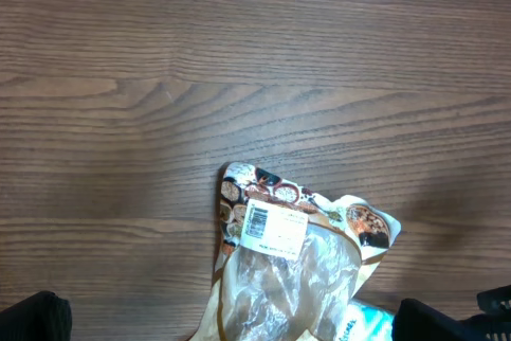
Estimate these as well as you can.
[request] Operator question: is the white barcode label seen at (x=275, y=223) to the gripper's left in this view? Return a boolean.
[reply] false
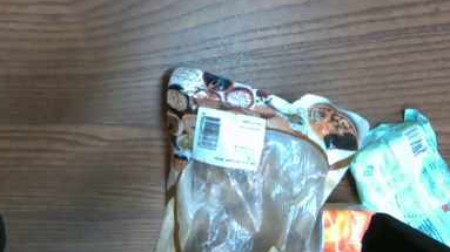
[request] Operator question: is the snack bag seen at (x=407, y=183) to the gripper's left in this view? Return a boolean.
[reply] false
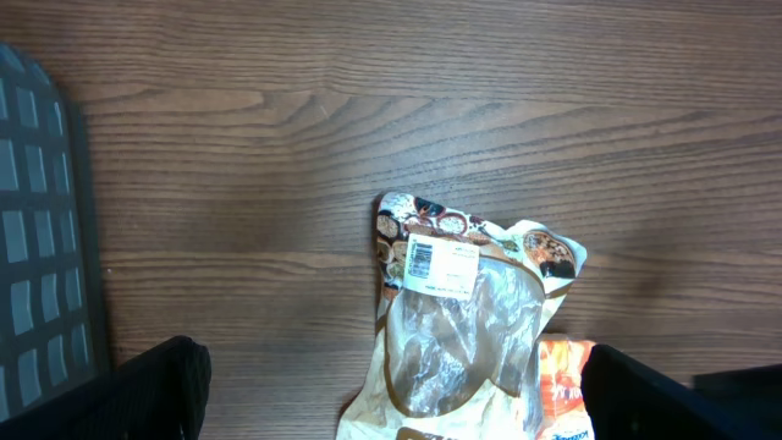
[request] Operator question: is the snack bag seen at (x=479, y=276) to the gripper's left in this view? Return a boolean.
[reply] false
